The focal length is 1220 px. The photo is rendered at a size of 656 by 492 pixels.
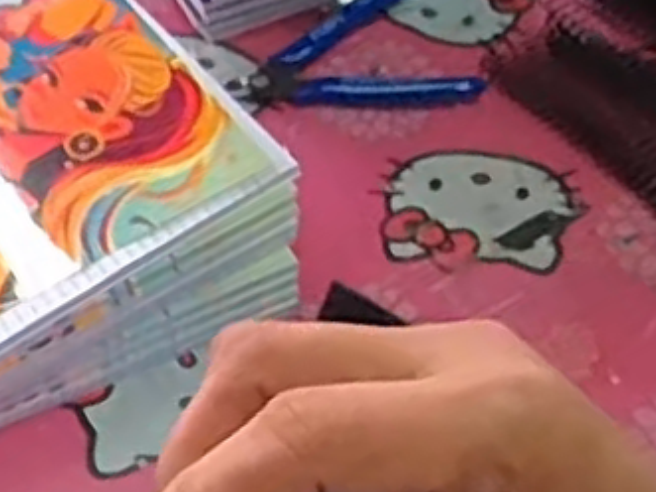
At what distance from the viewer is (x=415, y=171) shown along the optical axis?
0.589m

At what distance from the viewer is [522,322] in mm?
542

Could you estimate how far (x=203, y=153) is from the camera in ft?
1.704

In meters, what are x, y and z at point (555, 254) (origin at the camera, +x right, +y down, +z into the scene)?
(0.102, 0.003, 0.562)

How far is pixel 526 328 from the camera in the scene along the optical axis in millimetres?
542

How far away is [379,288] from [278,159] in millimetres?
73

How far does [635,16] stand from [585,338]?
197 millimetres

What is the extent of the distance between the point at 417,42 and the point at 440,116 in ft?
0.170

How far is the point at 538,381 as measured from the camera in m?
0.213

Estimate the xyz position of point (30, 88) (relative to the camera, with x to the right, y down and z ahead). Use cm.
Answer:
(-13.3, -7.0, 53.4)

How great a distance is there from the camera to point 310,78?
2.020 ft

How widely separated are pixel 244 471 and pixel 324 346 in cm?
3.3

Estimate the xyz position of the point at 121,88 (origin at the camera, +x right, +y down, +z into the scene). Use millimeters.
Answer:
(-93, -71, 539)

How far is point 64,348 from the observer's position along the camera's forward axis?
19.12 inches

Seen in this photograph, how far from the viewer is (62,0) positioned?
57.2 centimetres

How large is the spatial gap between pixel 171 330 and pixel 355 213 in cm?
10.6

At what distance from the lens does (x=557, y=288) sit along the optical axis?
1.809 ft
